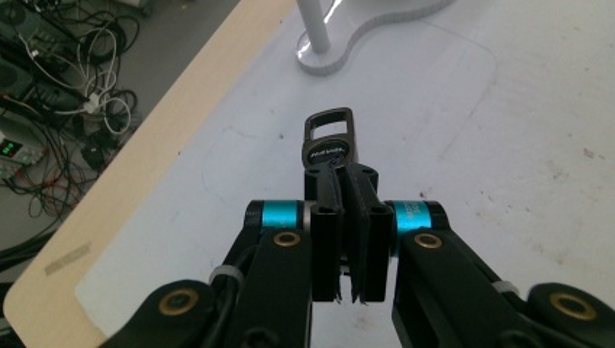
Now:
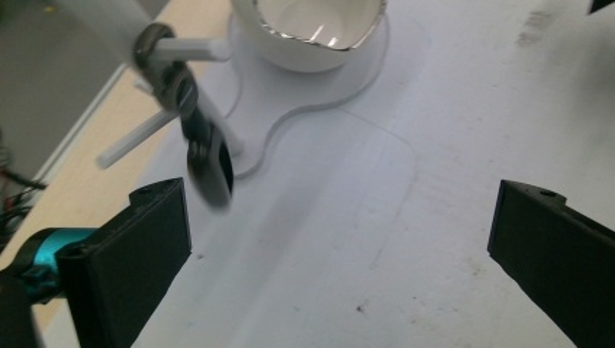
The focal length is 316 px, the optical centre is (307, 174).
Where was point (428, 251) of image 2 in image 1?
[502, 150]
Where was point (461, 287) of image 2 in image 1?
[537, 188]
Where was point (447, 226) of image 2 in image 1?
[526, 129]
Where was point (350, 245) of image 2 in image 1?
[419, 137]
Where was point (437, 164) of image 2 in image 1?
[520, 70]
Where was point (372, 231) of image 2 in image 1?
[442, 126]
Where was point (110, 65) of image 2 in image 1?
hidden
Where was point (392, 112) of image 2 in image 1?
[475, 23]
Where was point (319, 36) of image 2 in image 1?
out of view
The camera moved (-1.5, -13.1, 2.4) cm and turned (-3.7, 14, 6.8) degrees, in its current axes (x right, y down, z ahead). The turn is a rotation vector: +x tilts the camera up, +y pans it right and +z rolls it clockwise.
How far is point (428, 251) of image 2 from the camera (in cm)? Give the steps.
In image 1: (502, 150)
Lens distortion: small
Without the rotation = (502, 150) rotated by (3.7, -14, -6.8) degrees = (404, 117)
Parallax in y = 117 - 251 = -134 px
Pixels from centre = 117 - 174 = -57 px
Depth = (focal length * move down - pixels from centre * move ahead) / parallax = (316 * (-13.1) - (-57) * 2.4) / (-134) = (-4139.6 - (-136.8)) / (-134) = -4002.8 / (-134) = 29.9 cm
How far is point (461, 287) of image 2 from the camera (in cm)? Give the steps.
In image 1: (537, 188)
Lens distortion: small
Without the rotation = (537, 188) rotated by (3.7, -14, -6.8) degrees = (434, 147)
Parallax in y = 147 - 287 = -140 px
Pixels from centre = 147 - 174 = -27 px
Depth = (focal length * move down - pixels from centre * move ahead) / parallax = (316 * (-13.1) - (-27) * 2.4) / (-140) = (-4139.6 - (-64.8)) / (-140) = -4074.8 / (-140) = 29.1 cm
